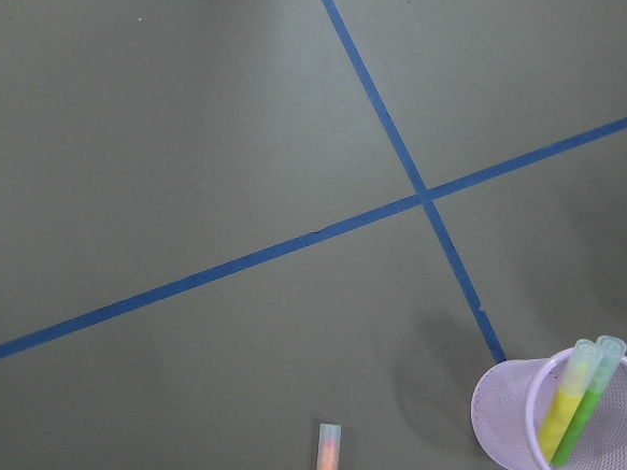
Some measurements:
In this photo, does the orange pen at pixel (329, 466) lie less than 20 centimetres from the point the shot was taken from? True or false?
false

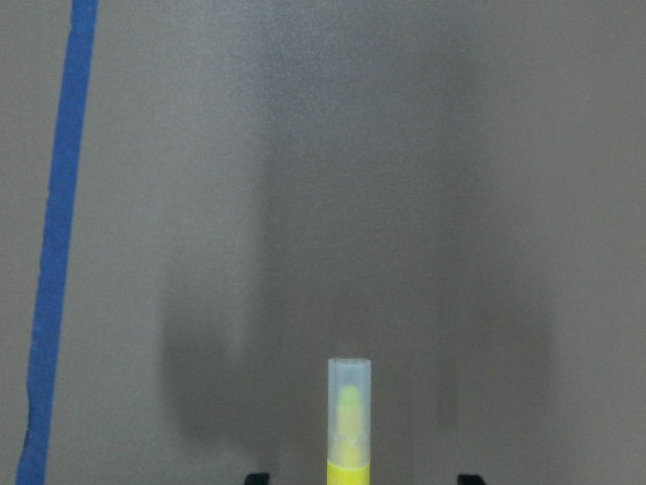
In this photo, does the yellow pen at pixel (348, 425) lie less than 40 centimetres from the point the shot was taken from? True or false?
true

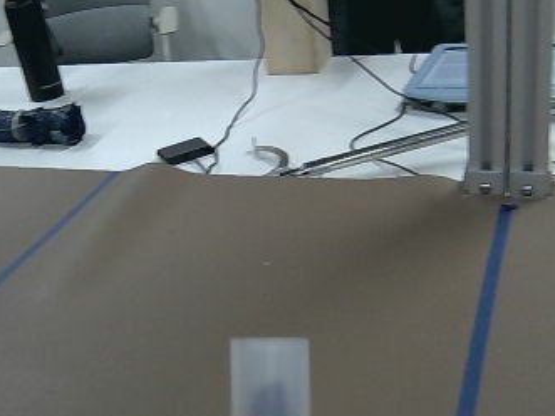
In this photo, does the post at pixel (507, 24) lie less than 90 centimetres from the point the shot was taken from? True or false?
true

